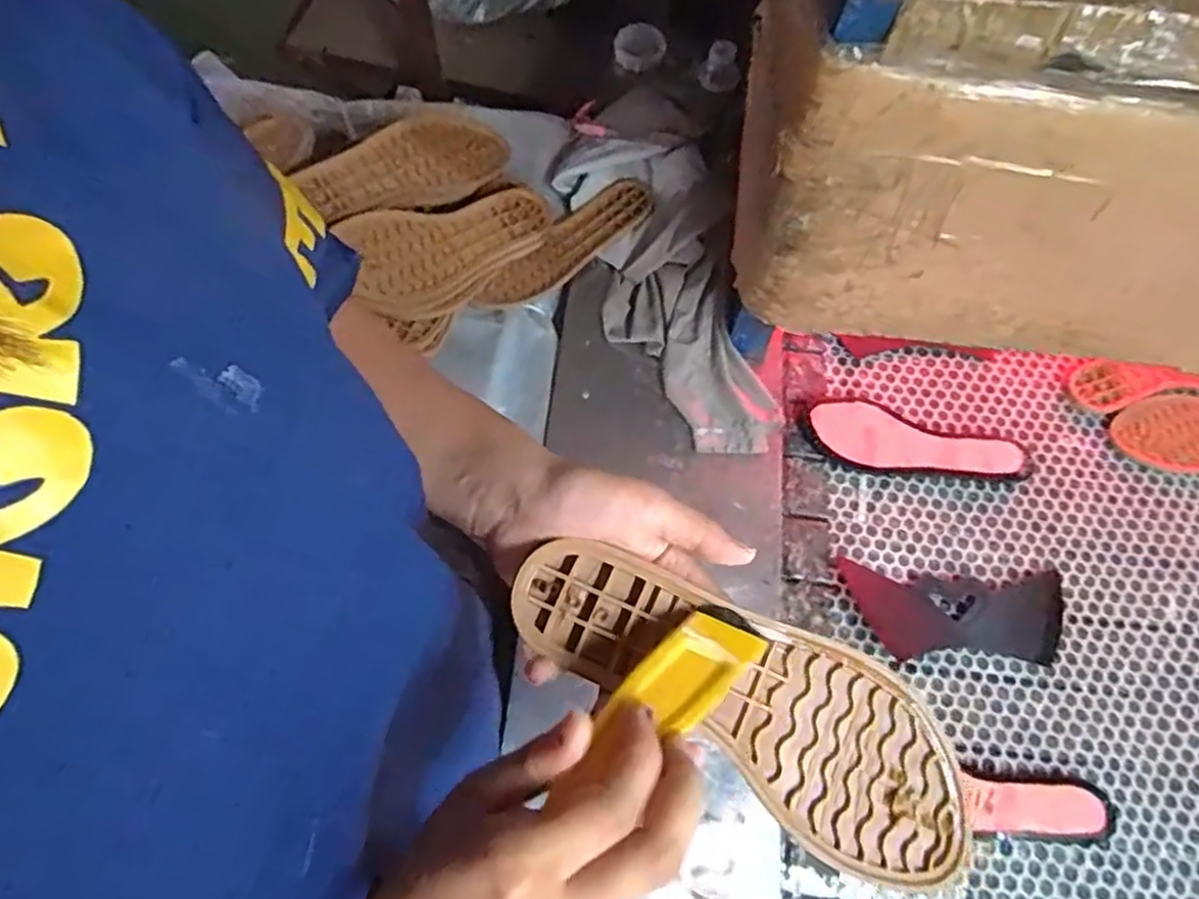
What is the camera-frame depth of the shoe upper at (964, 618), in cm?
68.7
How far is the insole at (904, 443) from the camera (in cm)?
74.6
